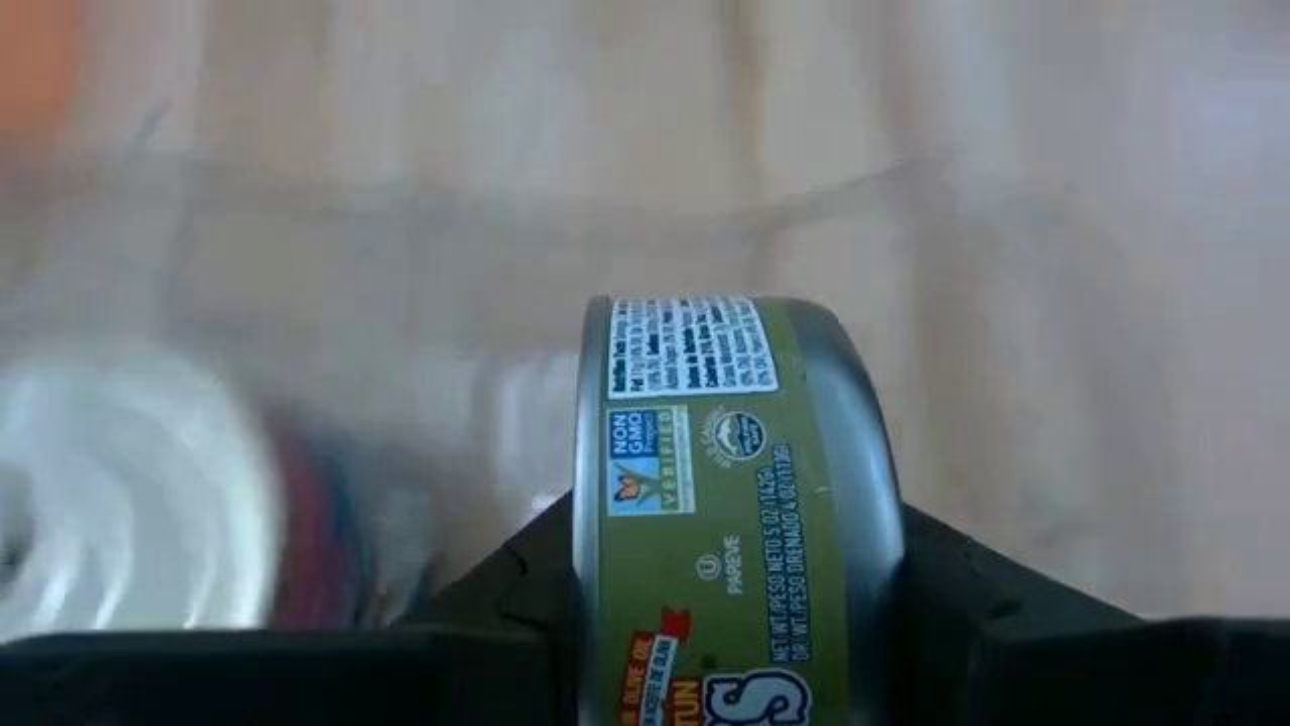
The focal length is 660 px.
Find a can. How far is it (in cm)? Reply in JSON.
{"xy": [740, 537], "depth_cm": 6.8}
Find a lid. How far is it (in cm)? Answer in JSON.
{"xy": [142, 507], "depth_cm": 19.9}
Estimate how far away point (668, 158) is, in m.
0.222
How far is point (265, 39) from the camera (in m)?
0.238
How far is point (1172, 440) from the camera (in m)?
0.194
